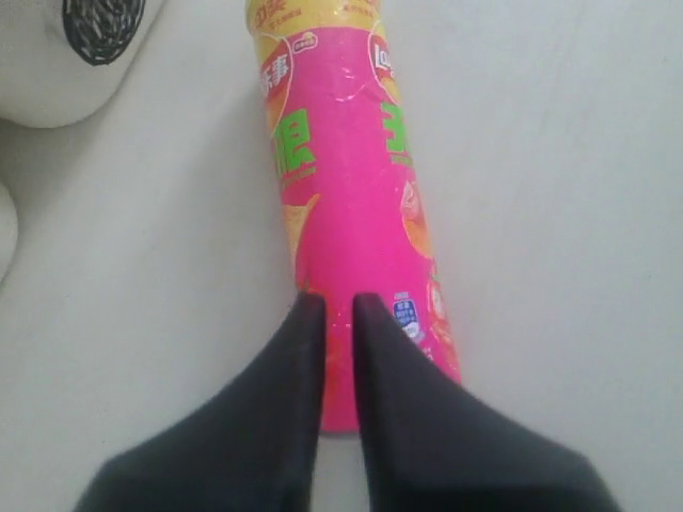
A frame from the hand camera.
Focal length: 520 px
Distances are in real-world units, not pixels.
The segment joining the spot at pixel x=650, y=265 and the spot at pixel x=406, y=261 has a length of 13.5 centimeters.
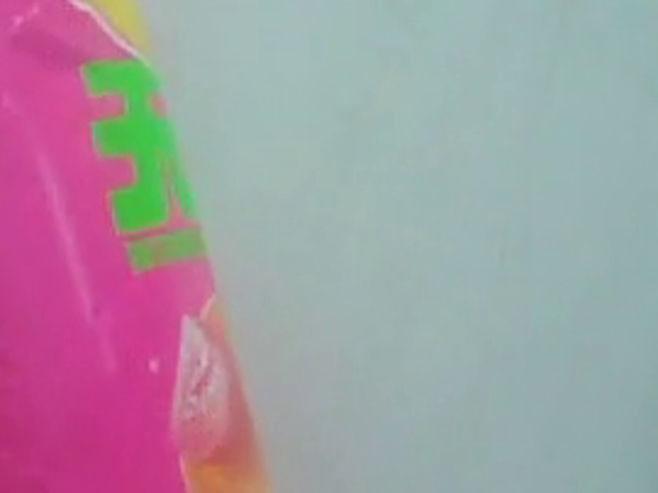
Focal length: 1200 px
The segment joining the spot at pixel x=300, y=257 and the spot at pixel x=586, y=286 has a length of 5.2 centimeters.
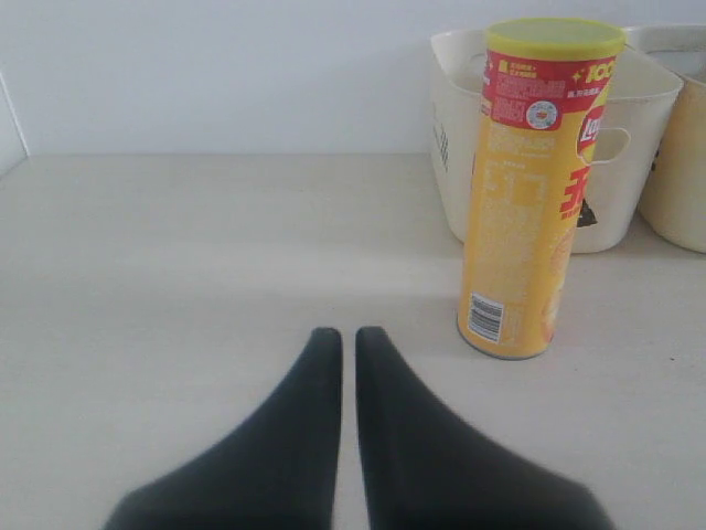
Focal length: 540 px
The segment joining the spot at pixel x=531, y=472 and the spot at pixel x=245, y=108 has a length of 63.7 centimeters.
